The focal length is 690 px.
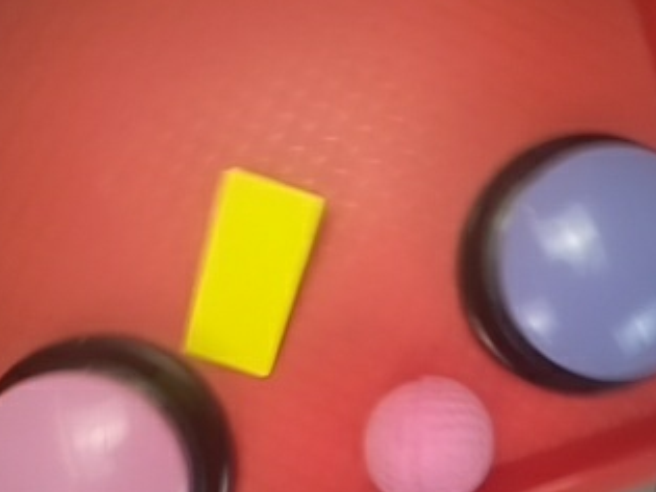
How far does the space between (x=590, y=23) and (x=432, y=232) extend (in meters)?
0.095

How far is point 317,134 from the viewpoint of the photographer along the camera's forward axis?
0.804 feet

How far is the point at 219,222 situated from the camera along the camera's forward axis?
225 mm

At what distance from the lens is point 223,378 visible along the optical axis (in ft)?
0.783

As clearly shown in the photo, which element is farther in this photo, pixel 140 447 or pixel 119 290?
pixel 119 290

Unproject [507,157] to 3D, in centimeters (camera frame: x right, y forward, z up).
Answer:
(6.3, 24.2, 3.2)

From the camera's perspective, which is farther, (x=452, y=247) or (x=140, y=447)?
(x=452, y=247)

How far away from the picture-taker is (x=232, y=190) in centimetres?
22.2

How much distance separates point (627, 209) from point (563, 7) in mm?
85

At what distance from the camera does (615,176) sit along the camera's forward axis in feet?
0.687

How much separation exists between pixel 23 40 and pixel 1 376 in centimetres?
11.6

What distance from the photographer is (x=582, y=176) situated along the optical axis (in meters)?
0.210

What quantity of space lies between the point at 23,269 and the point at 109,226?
0.033 meters

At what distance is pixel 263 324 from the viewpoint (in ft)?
0.755

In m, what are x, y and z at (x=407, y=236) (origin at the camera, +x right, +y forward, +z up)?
(0.027, 0.241, 0.004)

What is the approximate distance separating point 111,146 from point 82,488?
0.114 meters

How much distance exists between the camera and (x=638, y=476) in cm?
21.9

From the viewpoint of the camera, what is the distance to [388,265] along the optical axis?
0.240m

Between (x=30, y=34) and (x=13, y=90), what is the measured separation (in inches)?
0.81

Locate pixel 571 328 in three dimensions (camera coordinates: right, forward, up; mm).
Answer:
(75, 205, -25)

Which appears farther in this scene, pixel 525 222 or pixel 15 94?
pixel 15 94
